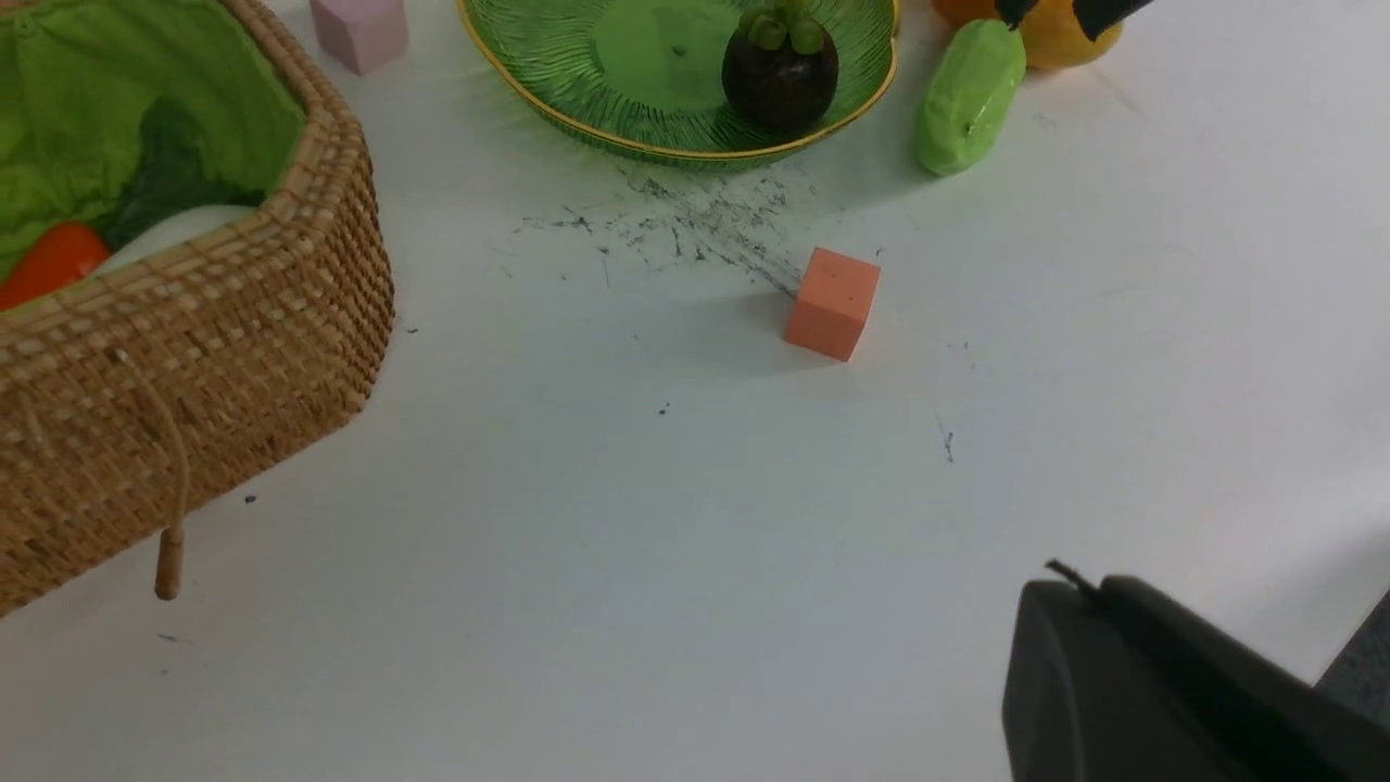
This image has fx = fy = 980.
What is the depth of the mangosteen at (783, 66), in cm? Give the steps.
Real size ≈ 6.0 cm
Edges: (722, 66), (837, 66)
Size in the image = 837 - 722 = 115 px
Depth = focal length * real size / size in the image = 980 * 6.0 / 115 = 51.1 cm
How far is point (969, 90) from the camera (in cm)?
54.1
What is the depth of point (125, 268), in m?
0.308
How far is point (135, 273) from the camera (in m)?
0.308
